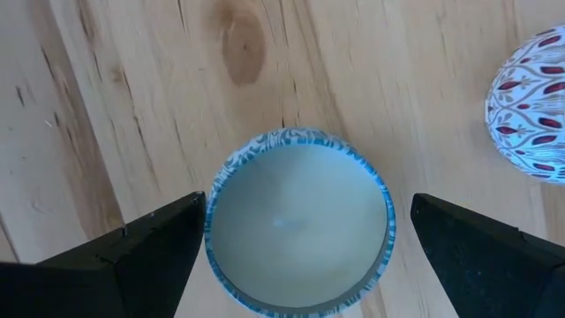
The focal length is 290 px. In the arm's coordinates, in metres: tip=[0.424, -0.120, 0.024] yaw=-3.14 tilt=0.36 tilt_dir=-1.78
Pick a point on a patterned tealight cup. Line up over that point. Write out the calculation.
Patterned tealight cup: at (301, 225)
Spot straight below the gripper: (310, 211)
Gap right in the image: about -0.005 m
Gap up in the image: about -0.003 m
Image right, in the arm's axes = (cos(yaw), sin(yaw)) = (cos(-3.14), sin(-3.14)) = (-1.000, -0.002)
Image up, in the arm's axes = (-sin(yaw), cos(yaw)) = (0.002, -1.000)
Move = gap right * image right + gap up * image up = -0.005 * (-1.000, -0.002) + (-0.003) * (0.002, -1.000) = (0.005, 0.003) m
Target = tip + move = (0.424, -0.120) + (0.005, 0.003) = (0.429, -0.117) m
Length of the move = sqrt(0.005^2 + 0.003^2) = 0.006 m
Lined up to begin with (within 0.02 m)? 0.006 < 0.02, so yes
